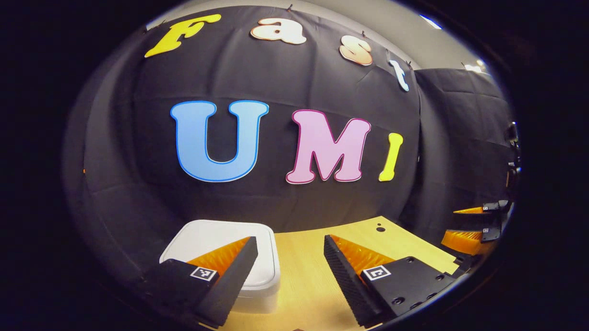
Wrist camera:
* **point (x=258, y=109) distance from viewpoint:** 18in
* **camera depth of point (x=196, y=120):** 16in
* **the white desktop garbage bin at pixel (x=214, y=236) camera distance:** 10in
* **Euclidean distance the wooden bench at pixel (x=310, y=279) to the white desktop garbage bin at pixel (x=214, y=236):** 15in
